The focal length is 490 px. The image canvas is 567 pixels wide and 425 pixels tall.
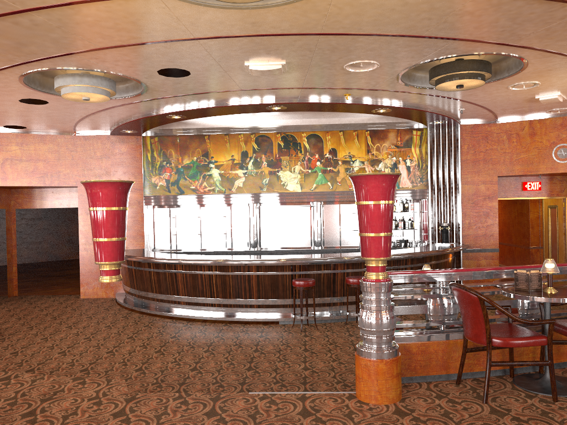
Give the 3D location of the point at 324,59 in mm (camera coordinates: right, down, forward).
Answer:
(491, -1930, 5924)

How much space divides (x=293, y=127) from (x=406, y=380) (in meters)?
7.63

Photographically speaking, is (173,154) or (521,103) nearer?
(521,103)

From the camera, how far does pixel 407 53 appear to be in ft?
18.9

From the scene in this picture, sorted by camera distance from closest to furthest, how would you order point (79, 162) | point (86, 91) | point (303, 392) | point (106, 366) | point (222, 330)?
1. point (303, 392)
2. point (106, 366)
3. point (86, 91)
4. point (222, 330)
5. point (79, 162)

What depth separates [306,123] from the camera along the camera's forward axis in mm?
10699

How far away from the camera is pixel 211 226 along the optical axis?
1109 centimetres

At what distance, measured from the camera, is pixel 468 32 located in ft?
16.9

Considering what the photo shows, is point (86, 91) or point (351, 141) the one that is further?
point (351, 141)

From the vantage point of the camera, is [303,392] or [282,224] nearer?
[303,392]

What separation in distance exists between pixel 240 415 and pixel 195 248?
8027 mm

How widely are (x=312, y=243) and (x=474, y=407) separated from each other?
7578 millimetres

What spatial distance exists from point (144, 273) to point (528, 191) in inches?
325

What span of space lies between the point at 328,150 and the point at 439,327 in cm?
717

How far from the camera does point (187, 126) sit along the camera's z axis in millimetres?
10817

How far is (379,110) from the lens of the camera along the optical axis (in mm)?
8640

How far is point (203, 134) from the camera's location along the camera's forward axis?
10.8 metres

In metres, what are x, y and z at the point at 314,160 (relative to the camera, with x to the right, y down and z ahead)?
(0.69, -1.29, 10.77)

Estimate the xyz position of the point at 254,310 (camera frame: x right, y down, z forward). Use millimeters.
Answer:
(-466, 1494, 8021)

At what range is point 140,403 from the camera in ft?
11.7

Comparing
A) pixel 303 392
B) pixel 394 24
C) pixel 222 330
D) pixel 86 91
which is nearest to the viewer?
pixel 303 392

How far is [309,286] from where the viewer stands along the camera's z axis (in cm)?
729

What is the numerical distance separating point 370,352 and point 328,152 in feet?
25.2
